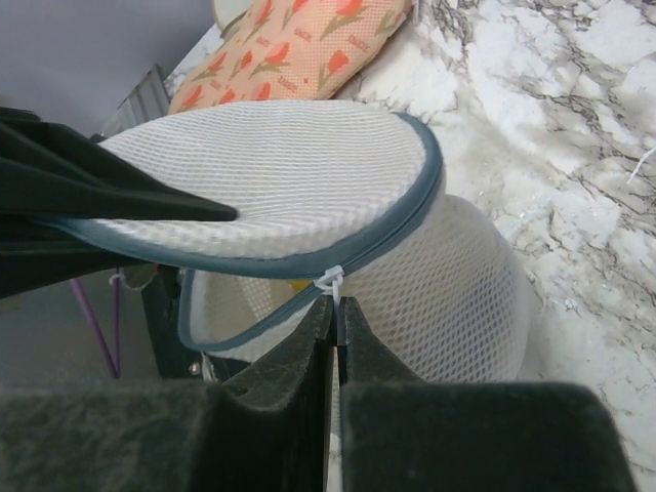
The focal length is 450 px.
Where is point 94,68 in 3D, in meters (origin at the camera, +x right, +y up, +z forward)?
(-0.331, 0.254, 0.652)

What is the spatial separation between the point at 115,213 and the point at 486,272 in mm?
154

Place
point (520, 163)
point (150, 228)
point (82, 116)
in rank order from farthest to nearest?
1. point (82, 116)
2. point (520, 163)
3. point (150, 228)

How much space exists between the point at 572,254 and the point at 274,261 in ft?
0.689

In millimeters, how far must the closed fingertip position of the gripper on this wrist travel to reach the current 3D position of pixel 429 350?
52

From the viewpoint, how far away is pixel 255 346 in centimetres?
16.4

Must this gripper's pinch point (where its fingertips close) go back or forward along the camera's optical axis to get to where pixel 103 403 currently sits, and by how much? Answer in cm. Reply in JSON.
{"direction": "back", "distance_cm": 11.5}

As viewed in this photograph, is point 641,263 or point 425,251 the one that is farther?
point 641,263

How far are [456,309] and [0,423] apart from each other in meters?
0.171

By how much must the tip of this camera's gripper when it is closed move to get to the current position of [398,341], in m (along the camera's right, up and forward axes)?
(0.024, -0.017, 0.019)

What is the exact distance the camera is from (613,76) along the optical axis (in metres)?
0.284

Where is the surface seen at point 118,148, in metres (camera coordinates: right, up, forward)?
(-0.081, 0.038, 0.177)

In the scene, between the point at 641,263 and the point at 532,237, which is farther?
the point at 532,237

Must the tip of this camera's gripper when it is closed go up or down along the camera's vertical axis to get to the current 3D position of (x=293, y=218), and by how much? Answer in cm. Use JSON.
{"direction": "up", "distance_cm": 2.8}

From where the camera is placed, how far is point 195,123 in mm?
188

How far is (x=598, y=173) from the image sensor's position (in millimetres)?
271

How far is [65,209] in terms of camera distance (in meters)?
0.127

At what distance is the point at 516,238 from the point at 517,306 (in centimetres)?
8.8

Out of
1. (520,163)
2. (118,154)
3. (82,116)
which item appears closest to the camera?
(118,154)

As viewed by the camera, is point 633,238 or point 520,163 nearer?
point 633,238

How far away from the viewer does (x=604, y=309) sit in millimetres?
247

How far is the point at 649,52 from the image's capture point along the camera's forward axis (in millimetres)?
274

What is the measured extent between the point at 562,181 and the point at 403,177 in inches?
6.73

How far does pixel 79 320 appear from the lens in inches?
22.89

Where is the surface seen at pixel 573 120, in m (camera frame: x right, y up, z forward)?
(0.167, 0.086, 0.291)

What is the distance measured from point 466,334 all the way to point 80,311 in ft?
1.806

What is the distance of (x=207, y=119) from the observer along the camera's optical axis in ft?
0.627
